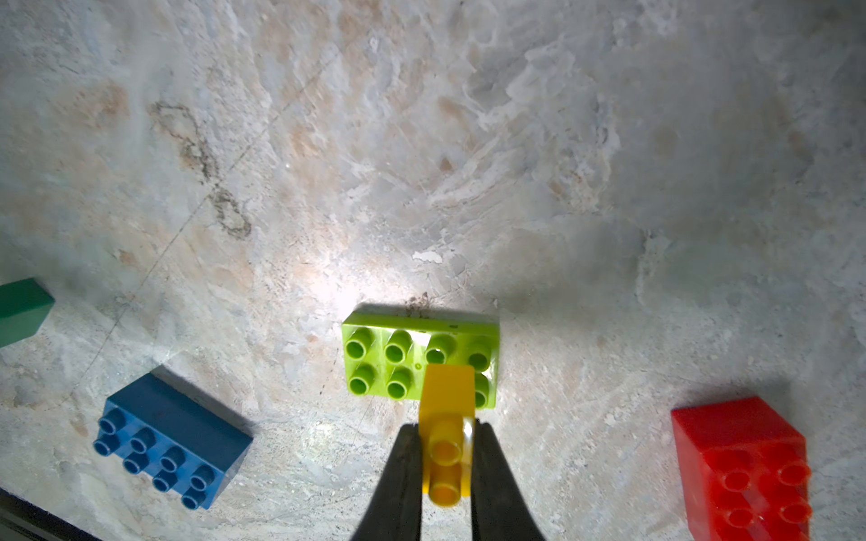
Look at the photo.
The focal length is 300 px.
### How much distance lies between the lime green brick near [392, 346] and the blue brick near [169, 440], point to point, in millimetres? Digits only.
119

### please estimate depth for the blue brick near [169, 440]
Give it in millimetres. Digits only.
142

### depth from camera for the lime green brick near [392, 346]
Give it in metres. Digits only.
0.119

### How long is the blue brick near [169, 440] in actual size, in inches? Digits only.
2.6

